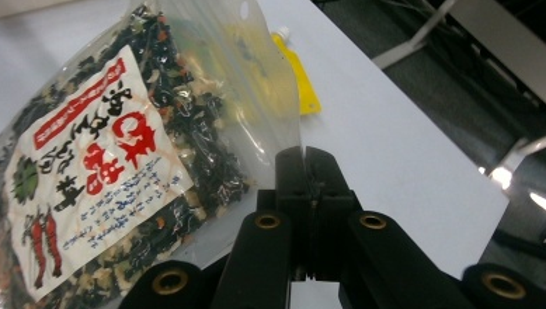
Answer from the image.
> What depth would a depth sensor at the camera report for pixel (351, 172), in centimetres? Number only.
34
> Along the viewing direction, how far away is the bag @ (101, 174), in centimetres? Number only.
16
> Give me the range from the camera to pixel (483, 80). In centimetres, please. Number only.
171
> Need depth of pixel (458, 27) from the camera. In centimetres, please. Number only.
169
